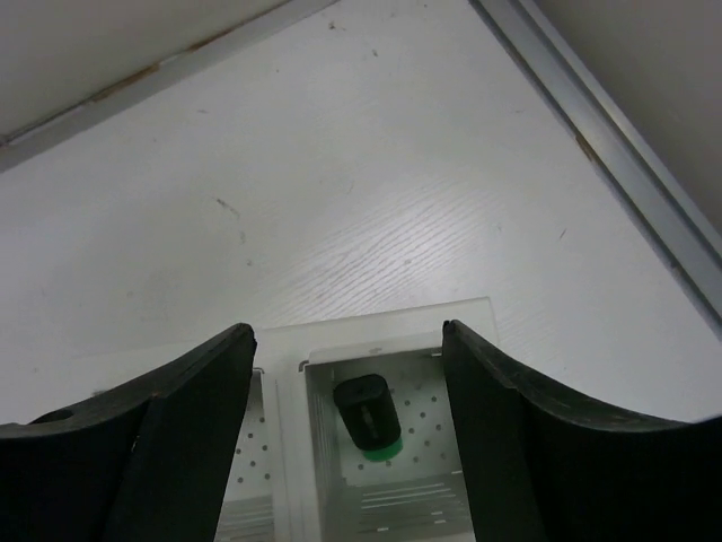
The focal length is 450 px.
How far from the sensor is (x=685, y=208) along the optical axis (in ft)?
1.118

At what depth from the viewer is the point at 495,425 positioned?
9.2 centimetres

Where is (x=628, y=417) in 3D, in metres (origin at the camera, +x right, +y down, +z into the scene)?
(0.043, 0.023, 0.071)

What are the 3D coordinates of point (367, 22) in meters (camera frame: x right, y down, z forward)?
(0.003, -0.211, 0.371)

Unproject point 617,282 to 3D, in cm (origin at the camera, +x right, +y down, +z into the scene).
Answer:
(18.1, 0.6, 31.6)

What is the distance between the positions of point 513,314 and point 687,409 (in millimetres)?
130

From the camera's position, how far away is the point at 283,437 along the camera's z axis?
0.592ft

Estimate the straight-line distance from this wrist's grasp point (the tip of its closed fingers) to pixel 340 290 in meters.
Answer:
0.174

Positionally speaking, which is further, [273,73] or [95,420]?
[273,73]

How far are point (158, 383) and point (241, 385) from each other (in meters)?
0.044

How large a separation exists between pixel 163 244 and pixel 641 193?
1.213ft

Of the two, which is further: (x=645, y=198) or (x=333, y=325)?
(x=645, y=198)

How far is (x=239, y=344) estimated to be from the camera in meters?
0.132

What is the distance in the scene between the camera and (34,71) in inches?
13.27

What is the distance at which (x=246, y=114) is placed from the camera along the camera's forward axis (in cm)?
35.7

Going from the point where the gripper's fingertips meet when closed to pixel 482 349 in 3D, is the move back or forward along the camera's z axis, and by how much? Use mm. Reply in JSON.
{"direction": "back", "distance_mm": 35}

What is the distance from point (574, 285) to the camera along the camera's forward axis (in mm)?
316

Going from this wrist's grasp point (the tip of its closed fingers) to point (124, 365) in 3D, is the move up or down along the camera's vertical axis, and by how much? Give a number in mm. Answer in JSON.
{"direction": "down", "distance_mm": 20}

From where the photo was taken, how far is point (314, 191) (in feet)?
1.116

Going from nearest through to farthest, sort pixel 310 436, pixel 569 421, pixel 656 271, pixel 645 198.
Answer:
pixel 569 421 → pixel 310 436 → pixel 656 271 → pixel 645 198

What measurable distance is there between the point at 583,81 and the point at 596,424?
38.0 centimetres

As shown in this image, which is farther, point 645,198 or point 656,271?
point 645,198

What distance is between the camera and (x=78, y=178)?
1.157 ft

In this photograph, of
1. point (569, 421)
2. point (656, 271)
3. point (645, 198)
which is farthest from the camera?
point (645, 198)

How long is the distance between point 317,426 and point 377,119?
244 millimetres

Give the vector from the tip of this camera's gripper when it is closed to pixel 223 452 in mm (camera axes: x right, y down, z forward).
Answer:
(-32, 28, -31)

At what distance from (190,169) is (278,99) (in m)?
0.090
